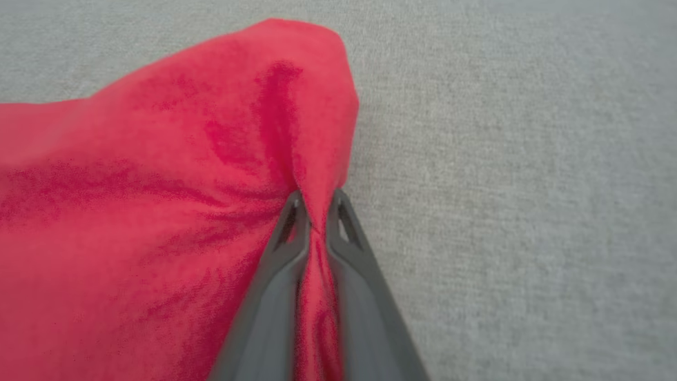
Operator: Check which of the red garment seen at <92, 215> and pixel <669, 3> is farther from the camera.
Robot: pixel <669, 3>
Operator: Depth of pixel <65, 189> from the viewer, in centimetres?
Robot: about 11.0 centimetres
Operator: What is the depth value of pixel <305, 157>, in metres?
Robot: about 0.103 metres
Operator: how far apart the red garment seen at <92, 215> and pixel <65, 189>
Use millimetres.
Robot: about 14 millimetres
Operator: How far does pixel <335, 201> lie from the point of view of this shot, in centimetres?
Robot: about 9.7 centimetres
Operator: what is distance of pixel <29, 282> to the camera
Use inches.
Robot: about 3.8 inches
